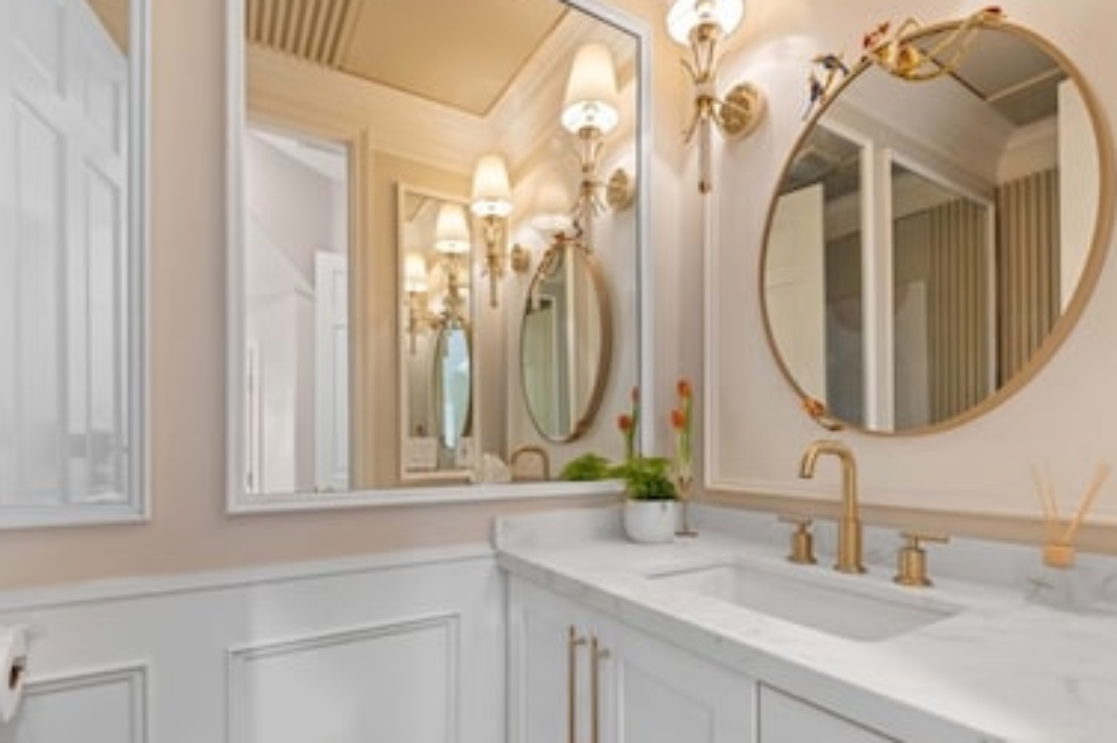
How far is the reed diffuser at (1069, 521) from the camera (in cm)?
97.1
